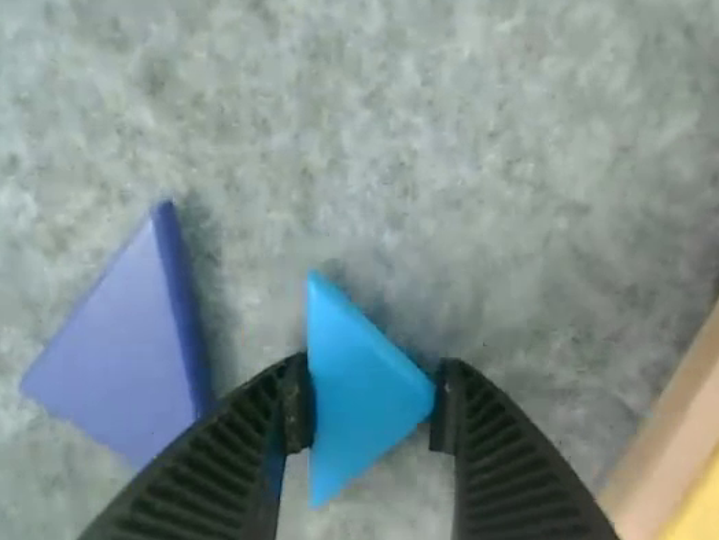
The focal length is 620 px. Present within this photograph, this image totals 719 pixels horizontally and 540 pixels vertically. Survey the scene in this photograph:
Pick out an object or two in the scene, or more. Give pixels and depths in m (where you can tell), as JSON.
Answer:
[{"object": "light-blue triangle", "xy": [353, 384], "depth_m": 0.117}, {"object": "tray", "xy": [716, 363]}]

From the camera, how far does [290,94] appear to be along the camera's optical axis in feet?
0.38

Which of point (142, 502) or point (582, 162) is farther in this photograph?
point (582, 162)

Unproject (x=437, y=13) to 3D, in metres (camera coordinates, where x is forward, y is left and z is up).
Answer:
(0.109, -0.014, 0.045)

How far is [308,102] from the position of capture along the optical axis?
0.379ft

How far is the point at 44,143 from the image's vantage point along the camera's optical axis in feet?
0.40

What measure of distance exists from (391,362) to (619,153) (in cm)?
5.7

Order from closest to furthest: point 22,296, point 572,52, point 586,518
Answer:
point 586,518 → point 572,52 → point 22,296

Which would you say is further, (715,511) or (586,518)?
(715,511)

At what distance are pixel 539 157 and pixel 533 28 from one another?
2.3cm

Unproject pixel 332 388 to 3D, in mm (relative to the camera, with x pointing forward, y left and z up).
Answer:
(118, 5, -22)

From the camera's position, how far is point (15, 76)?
11.8 centimetres

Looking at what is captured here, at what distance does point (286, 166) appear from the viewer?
120 mm

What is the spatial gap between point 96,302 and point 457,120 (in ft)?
0.26

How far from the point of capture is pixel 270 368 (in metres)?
0.12

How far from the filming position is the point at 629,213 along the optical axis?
0.12 m

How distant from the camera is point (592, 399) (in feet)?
0.44
